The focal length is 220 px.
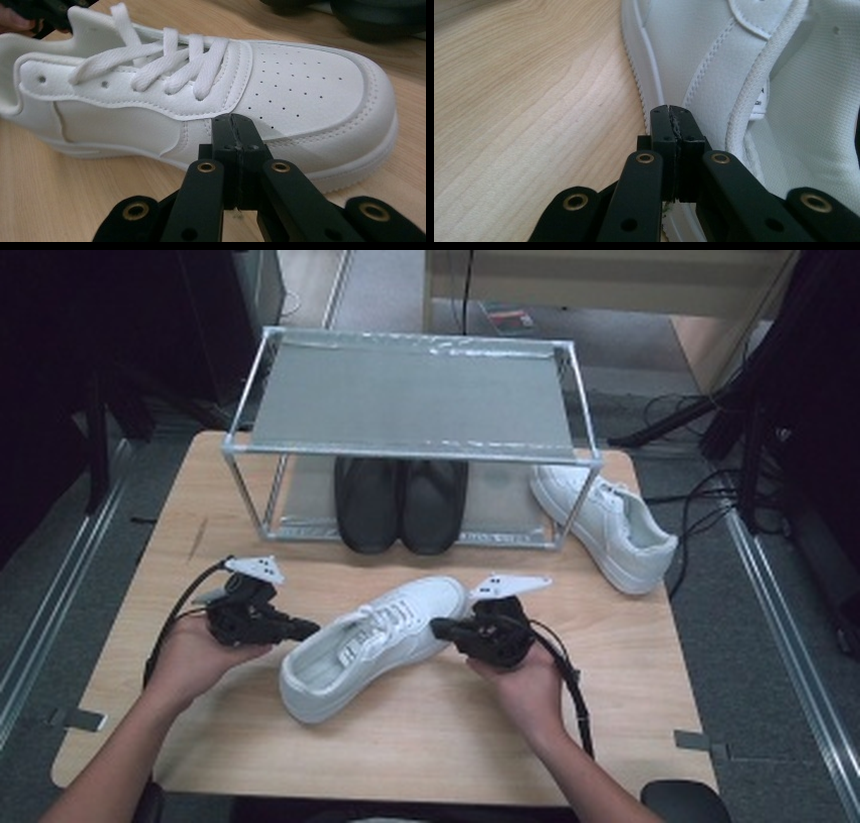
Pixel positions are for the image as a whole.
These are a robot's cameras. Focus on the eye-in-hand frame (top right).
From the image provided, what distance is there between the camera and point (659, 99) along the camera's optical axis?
134 mm

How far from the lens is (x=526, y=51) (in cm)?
14.7

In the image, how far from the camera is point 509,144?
12.5cm

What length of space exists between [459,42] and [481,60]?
17mm

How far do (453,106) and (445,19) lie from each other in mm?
60

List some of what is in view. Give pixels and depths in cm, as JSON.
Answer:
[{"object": "sneaker", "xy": [714, 65], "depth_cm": 9.4}]

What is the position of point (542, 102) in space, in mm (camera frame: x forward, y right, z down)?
(139, -67, -12)

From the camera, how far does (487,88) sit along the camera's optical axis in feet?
0.430

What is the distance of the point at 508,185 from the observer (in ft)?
0.388

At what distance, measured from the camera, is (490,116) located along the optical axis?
12.7cm

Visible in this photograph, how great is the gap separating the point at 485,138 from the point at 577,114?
0.173 feet

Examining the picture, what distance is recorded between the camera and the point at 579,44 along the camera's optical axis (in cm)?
16.1

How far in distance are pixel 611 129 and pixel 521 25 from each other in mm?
96

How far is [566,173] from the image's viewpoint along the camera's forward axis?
12.9 centimetres

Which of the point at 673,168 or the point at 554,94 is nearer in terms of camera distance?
the point at 673,168

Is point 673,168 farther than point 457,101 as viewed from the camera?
No

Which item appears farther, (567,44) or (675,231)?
(567,44)

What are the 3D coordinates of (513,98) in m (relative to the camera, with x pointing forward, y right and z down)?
(0.134, -0.082, -0.014)
